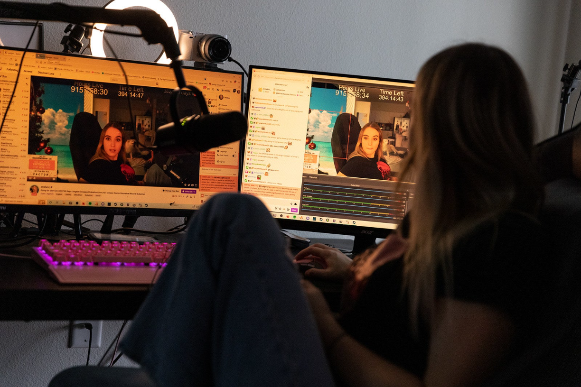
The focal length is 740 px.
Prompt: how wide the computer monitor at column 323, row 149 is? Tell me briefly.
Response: Looks like 1.7 feet.

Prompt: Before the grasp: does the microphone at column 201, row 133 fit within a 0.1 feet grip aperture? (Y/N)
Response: N

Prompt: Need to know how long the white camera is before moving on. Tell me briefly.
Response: 0.5 feet.

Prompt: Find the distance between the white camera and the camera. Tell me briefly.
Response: The depth is 6.5 feet.

